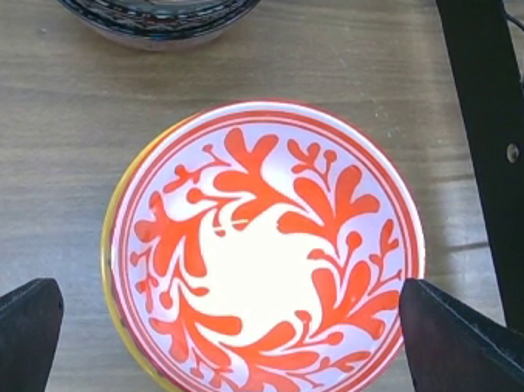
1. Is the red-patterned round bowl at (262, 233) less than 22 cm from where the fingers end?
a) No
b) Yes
b
